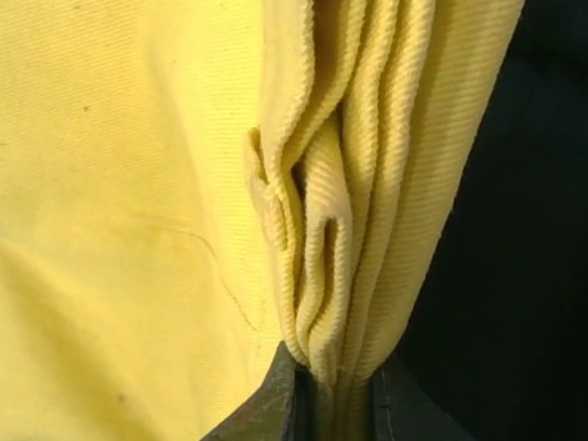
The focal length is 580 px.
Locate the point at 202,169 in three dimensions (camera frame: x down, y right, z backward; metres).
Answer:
(-0.015, -0.027, -0.183)

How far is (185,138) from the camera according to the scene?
7.53 inches

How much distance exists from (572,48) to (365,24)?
161 millimetres

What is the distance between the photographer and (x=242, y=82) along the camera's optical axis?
0.519ft

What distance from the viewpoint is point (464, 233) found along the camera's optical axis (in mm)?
239

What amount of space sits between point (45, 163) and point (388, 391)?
0.17m

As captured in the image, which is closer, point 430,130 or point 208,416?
point 430,130

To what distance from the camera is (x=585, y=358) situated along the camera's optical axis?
193mm

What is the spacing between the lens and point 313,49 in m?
0.10

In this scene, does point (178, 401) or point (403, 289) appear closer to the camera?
point (403, 289)

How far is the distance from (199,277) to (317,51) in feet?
0.42

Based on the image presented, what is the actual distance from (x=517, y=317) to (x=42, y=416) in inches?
8.24

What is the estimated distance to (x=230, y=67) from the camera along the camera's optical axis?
0.532 feet

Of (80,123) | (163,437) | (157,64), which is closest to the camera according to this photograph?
(157,64)

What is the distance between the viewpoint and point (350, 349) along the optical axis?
11.5 cm

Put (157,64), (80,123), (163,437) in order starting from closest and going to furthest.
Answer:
(157,64) < (80,123) < (163,437)

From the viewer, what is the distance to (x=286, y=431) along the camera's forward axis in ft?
0.29

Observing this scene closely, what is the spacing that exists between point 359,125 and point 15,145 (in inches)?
6.60

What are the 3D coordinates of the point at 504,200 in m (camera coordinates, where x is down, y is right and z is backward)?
(-0.008, 0.087, -0.233)

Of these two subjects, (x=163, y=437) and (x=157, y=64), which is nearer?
(x=157, y=64)

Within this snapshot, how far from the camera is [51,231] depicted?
24.2 cm

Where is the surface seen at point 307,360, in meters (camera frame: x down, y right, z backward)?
(0.028, 0.003, -0.115)

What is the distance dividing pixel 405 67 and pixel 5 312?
8.87 inches
